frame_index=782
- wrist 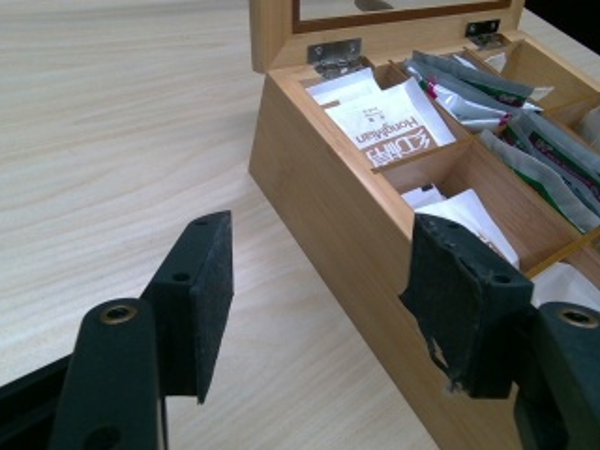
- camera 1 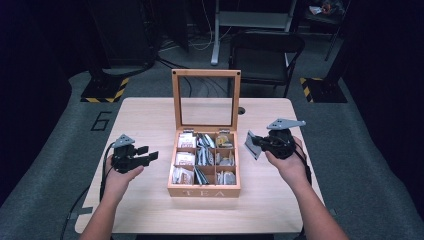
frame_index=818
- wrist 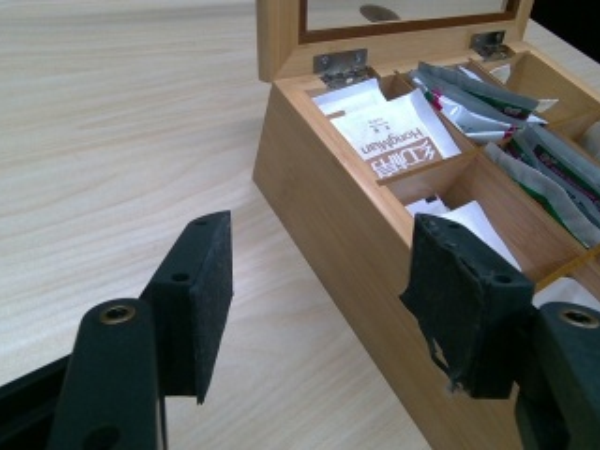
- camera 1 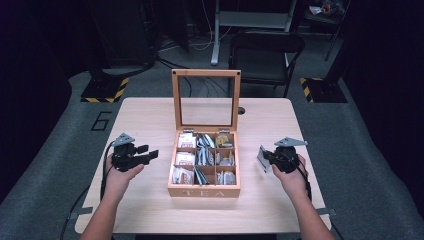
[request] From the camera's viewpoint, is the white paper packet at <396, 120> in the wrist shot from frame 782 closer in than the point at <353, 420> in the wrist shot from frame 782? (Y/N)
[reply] N.
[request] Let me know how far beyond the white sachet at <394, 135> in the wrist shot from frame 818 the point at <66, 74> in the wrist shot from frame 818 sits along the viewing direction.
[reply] Subtracting the depth of the white sachet at <394, 135> in the wrist shot from frame 818 from that of the point at <66, 74> in the wrist shot from frame 818 gives 7.1 cm.
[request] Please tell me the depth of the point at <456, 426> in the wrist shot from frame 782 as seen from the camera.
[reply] Along the camera's viewing axis, the point at <456, 426> in the wrist shot from frame 782 is 17.2 cm out.
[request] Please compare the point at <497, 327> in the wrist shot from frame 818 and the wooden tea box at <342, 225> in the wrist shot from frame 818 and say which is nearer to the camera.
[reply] Between the point at <497, 327> in the wrist shot from frame 818 and the wooden tea box at <342, 225> in the wrist shot from frame 818, the one closer to the camera is the point at <497, 327> in the wrist shot from frame 818.
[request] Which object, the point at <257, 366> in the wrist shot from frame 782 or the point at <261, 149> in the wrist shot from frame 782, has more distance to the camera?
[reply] Of the point at <257, 366> in the wrist shot from frame 782 and the point at <261, 149> in the wrist shot from frame 782, the one farther from the camera is the point at <261, 149> in the wrist shot from frame 782.
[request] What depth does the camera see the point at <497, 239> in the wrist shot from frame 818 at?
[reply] The point at <497, 239> in the wrist shot from frame 818 sits 21.5 cm from the camera.
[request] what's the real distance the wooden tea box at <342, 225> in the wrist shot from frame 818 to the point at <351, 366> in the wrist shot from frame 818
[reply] A straight line from the wooden tea box at <342, 225> in the wrist shot from frame 818 to the point at <351, 366> in the wrist shot from frame 818 would be 7.1 cm long.
